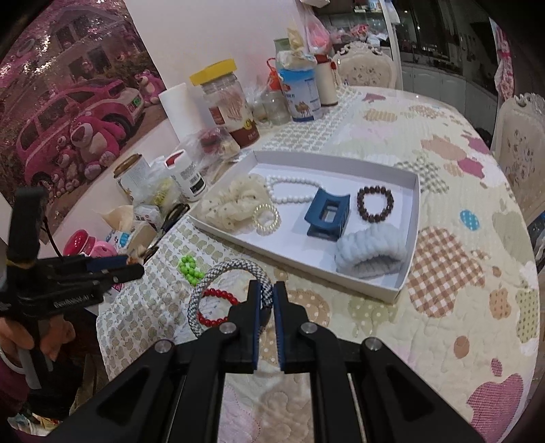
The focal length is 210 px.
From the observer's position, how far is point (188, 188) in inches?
16.17

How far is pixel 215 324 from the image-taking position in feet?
0.76

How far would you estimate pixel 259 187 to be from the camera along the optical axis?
337mm

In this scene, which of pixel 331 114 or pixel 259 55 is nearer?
pixel 331 114

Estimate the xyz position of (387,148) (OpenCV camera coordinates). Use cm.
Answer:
(26.5, -17.9, 36.0)

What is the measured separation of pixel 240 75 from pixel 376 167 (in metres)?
0.64

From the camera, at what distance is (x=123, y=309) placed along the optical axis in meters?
0.29

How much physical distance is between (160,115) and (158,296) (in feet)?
1.51

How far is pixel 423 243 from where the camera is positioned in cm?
21.3

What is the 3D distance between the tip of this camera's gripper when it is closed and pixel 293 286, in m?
0.12

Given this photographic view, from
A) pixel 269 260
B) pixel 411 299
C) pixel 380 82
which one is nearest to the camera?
pixel 411 299

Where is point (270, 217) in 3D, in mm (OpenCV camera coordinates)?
(11, -24, 317)

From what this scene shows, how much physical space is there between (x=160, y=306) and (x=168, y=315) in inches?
0.97

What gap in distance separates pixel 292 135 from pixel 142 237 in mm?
440

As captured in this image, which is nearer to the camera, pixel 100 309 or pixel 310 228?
pixel 310 228

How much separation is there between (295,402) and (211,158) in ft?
1.61

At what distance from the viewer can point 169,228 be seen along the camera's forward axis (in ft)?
1.30

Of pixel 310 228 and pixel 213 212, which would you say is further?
pixel 213 212

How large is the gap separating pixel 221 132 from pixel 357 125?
1.157 ft

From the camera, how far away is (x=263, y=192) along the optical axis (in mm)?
336

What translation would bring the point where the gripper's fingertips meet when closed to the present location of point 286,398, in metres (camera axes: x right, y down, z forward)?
(0.023, 0.128, 0.029)

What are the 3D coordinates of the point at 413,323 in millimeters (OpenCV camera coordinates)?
(159, 96, 163)

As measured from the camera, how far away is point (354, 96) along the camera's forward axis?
2.049 feet

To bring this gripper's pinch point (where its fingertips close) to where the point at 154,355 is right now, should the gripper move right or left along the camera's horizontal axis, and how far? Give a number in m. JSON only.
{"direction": "left", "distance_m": 0.038}

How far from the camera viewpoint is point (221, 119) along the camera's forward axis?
48.7 cm

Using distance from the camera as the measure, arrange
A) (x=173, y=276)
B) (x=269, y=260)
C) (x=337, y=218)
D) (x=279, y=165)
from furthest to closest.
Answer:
(x=279, y=165) → (x=173, y=276) → (x=269, y=260) → (x=337, y=218)

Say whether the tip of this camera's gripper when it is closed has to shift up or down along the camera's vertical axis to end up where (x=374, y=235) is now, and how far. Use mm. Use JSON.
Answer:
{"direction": "up", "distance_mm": 34}
